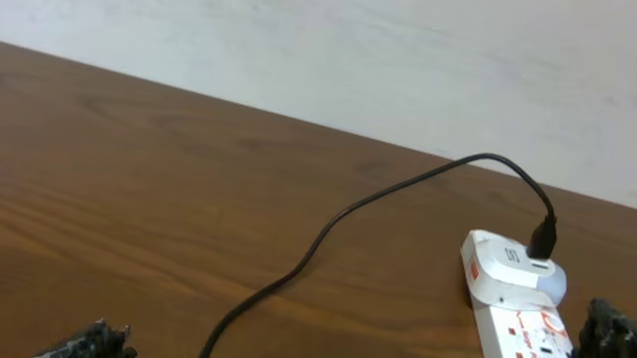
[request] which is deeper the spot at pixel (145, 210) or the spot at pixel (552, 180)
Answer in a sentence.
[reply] The spot at pixel (552, 180) is the more distant one.
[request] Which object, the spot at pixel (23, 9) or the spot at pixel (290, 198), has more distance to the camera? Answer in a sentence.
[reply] The spot at pixel (23, 9) is further away.
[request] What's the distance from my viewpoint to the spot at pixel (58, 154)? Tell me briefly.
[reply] 43.3 cm or so.
